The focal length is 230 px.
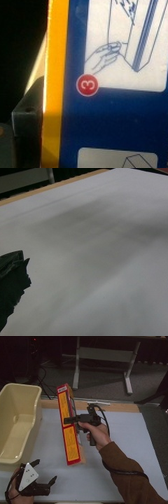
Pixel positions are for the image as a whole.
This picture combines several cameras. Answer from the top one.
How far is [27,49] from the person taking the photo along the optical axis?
1101mm

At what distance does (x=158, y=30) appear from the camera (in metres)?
0.067

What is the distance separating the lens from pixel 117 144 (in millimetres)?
72

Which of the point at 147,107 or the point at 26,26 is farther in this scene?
the point at 26,26

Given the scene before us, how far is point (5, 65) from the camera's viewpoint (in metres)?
1.084

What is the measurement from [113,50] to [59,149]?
3.5 cm

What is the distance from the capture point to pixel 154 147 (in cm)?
7.1

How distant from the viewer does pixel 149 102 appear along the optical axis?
0.070m

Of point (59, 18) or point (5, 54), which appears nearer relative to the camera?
point (59, 18)

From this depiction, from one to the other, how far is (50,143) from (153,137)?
0.032m

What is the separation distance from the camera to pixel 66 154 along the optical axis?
74 millimetres

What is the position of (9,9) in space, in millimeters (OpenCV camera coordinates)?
(-317, -320, 1010)

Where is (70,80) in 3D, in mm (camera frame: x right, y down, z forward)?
(-4, -1, 71)

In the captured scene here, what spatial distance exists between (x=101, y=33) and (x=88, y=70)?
0.038ft

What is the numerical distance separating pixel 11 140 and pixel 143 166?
0.134 ft

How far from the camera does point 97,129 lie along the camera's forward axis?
0.237 ft

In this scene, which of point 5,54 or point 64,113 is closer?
point 64,113
